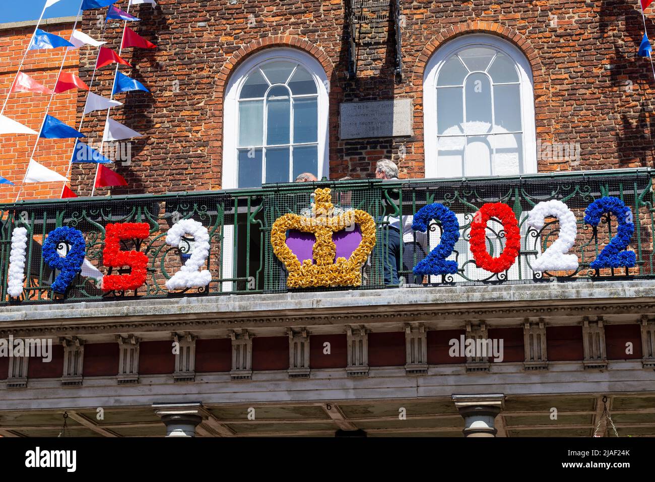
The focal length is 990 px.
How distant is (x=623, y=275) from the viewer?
10203mm

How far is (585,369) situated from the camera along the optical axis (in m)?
10.2

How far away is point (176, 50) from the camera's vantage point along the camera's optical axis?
46.9ft

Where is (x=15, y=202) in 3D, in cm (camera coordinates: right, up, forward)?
(-366, 46, 1160)

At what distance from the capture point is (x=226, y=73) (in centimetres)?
1406

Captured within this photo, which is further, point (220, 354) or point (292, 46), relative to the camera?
point (292, 46)

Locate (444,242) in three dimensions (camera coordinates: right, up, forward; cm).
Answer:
(123, -1, 1040)

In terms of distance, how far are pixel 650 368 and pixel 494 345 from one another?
5.21 ft

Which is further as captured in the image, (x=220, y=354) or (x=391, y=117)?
(x=391, y=117)

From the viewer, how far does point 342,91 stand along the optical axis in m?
13.7

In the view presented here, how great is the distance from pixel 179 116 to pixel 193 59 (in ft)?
2.93

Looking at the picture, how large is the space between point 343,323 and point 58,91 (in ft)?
18.6

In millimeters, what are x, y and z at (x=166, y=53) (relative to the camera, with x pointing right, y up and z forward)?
(-2331, 2721, 14320)

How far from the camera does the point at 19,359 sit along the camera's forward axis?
439 inches

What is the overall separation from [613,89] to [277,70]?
4.67m

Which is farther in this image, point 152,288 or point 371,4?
point 371,4

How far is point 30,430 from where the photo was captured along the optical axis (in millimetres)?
12531

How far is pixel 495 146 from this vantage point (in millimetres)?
13328

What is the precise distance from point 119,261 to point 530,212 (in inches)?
177

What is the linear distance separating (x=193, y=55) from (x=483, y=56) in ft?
13.6

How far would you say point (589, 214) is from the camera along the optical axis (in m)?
10.3
